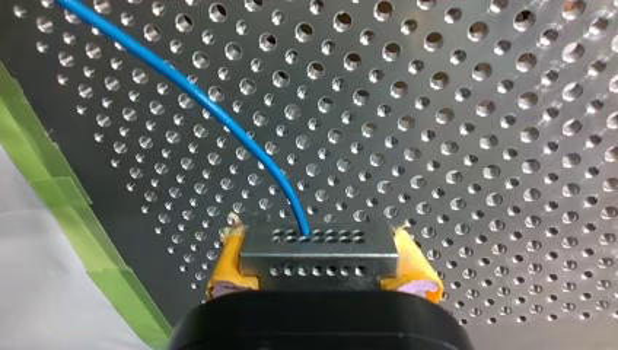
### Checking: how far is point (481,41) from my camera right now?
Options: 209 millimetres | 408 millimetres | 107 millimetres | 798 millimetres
209 millimetres

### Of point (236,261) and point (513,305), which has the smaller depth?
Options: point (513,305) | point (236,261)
point (236,261)

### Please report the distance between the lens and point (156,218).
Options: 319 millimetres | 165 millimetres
319 millimetres

